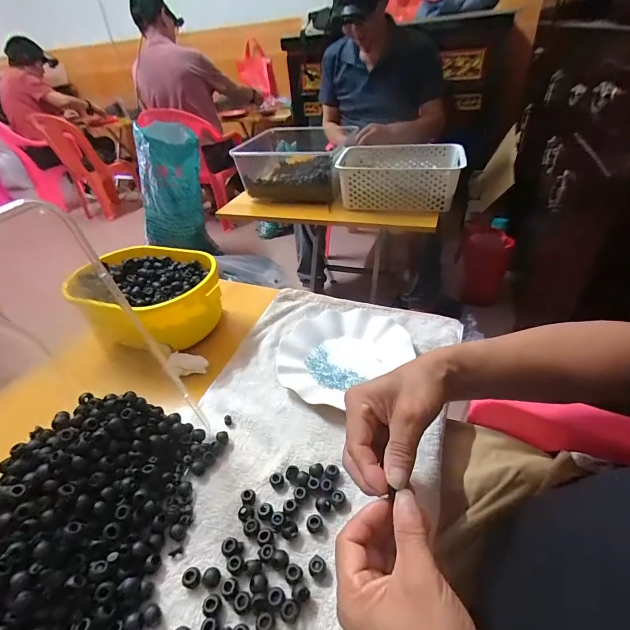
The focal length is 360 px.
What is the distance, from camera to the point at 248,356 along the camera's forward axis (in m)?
0.543

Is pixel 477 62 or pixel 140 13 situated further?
pixel 140 13

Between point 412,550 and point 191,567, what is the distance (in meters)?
0.205

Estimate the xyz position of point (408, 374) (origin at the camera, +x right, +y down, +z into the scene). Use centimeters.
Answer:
(8.5, 5.4, 32.9)

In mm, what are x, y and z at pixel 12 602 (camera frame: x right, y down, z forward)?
(-234, 223, 280)

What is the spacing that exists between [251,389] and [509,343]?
314mm

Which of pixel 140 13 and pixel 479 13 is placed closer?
pixel 479 13

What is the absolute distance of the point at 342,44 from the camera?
4.586ft

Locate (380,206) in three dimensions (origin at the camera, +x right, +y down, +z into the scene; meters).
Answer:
(0.171, -0.285, 0.945)

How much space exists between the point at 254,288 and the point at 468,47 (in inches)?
60.81

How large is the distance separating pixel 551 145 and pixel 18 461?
57.43 inches

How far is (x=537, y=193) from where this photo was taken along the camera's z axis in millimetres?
1263

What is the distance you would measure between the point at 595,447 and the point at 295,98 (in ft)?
6.220

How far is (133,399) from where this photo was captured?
15.81 inches

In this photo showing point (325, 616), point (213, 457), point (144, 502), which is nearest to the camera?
point (325, 616)

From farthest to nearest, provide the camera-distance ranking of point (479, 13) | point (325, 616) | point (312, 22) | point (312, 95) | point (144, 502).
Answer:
point (312, 95), point (312, 22), point (479, 13), point (144, 502), point (325, 616)

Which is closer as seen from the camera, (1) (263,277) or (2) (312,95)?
(1) (263,277)

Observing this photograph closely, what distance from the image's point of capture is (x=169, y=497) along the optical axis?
0.366m

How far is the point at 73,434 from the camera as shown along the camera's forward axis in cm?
36.8

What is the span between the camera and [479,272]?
1481 millimetres

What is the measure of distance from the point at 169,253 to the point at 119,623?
1.610 ft

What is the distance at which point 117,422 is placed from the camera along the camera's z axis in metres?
0.382

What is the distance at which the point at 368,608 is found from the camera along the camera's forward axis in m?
0.230
